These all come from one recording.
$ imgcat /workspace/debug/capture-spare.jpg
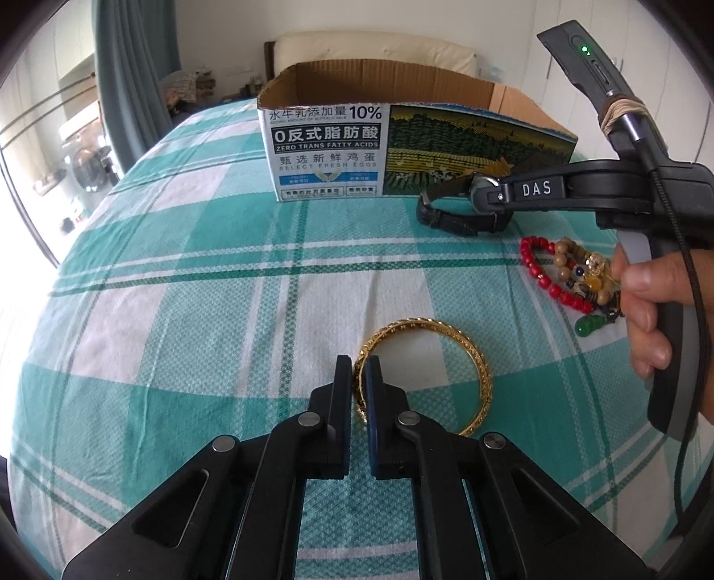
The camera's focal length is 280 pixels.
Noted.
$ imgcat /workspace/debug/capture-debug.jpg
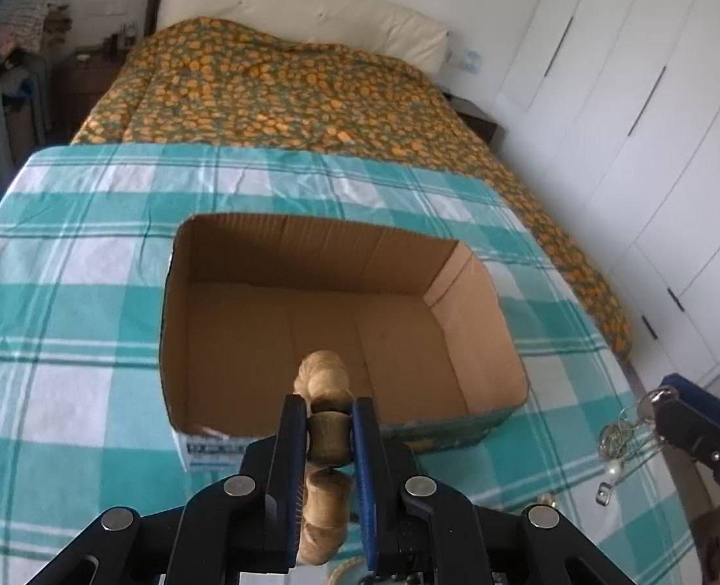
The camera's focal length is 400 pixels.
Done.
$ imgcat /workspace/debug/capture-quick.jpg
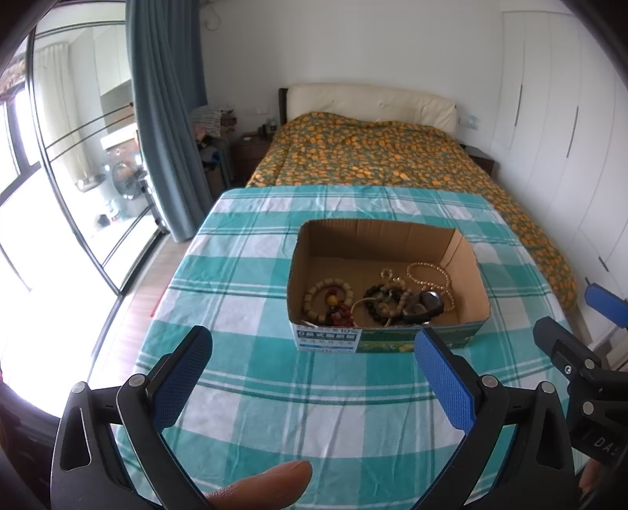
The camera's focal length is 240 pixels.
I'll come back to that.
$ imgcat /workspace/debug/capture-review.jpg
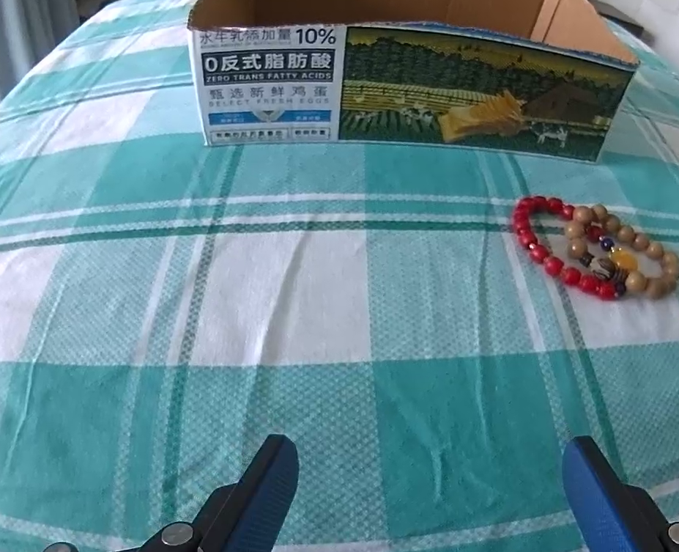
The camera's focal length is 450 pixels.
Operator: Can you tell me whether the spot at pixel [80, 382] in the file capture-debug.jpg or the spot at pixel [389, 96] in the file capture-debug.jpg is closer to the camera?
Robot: spot at pixel [80, 382] in the file capture-debug.jpg
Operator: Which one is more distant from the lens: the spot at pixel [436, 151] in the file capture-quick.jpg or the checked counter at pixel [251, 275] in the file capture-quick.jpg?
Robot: spot at pixel [436, 151] in the file capture-quick.jpg
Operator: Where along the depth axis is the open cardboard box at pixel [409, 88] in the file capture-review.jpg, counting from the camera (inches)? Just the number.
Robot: 9.8
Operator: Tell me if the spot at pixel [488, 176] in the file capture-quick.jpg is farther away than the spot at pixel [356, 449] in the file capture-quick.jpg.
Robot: yes
